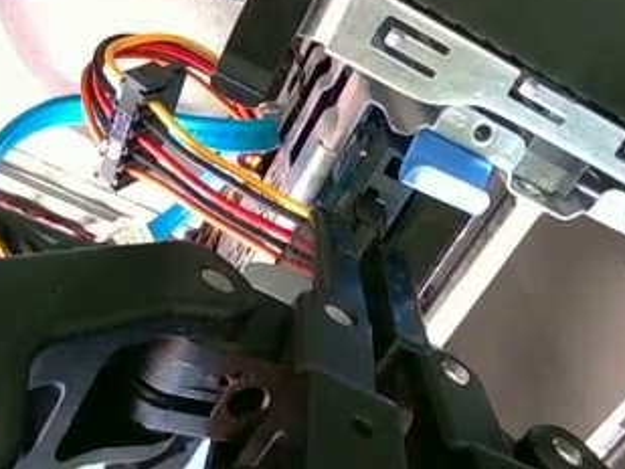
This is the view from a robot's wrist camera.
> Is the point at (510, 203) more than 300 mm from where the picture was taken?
no
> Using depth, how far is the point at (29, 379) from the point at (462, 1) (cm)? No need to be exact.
They're about 8 cm apart.
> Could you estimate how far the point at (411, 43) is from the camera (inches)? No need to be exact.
Estimated at 5 in.
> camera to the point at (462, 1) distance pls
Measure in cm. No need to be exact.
The depth is 12 cm.
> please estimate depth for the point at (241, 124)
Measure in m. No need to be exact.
Roughly 0.19 m from the viewpoint.
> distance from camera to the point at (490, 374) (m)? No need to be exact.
It's about 0.26 m away.
